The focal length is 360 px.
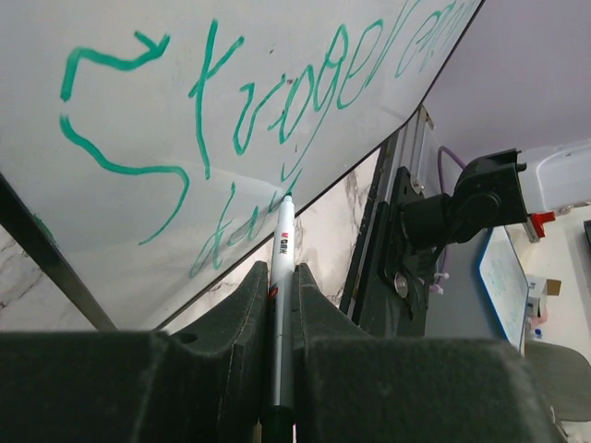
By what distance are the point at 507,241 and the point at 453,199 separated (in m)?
0.614

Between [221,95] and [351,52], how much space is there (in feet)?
0.226

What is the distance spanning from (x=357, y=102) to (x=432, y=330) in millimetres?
370

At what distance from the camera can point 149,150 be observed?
93mm

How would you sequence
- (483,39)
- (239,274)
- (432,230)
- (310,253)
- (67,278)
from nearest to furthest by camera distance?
1. (67,278)
2. (239,274)
3. (310,253)
4. (432,230)
5. (483,39)

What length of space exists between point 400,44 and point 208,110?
0.411ft

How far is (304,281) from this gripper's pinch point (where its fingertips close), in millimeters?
28

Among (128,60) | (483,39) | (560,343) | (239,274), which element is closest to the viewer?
(128,60)

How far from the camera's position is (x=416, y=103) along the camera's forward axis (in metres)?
0.304

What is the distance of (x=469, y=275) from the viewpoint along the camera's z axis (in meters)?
0.645

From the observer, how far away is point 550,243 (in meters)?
2.515

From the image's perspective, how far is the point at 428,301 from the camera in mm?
474

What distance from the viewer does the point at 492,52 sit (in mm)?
564

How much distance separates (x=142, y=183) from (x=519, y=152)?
0.410 m

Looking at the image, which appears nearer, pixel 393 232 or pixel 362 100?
pixel 362 100

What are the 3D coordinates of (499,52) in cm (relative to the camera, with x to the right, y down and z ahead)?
(31.5, -27.2, 56.0)

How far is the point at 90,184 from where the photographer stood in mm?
85

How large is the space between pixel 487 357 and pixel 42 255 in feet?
0.327

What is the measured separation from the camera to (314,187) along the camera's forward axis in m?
0.238

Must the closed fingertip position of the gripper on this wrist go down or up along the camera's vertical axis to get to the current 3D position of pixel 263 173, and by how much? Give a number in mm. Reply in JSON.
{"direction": "up", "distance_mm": 42}

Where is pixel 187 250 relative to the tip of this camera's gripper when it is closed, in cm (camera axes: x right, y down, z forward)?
(-4.0, -0.8, 0.4)

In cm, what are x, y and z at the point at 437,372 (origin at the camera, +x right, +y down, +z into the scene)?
(1.2, 1.3, 3.2)

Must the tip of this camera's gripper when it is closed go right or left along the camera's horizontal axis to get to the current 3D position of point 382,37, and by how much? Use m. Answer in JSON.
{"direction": "right", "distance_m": 0.044}

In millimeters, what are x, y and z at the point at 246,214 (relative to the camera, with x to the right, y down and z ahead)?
(-25, -6, 176)

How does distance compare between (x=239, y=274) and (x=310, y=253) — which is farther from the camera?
(x=310, y=253)

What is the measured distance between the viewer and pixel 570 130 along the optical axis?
611 mm

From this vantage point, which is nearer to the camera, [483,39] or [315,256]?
[315,256]
